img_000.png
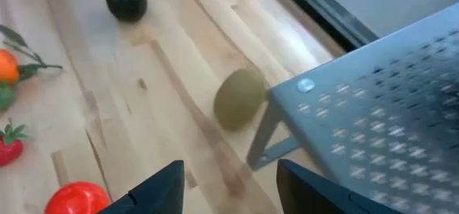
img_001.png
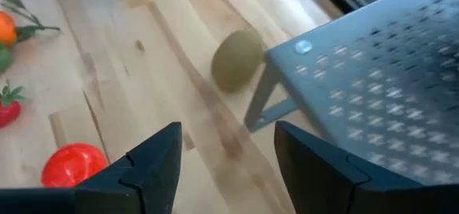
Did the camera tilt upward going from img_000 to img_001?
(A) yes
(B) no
(B)
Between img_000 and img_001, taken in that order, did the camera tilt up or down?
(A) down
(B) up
(A)
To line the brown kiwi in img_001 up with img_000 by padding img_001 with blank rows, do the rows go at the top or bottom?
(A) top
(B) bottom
(A)
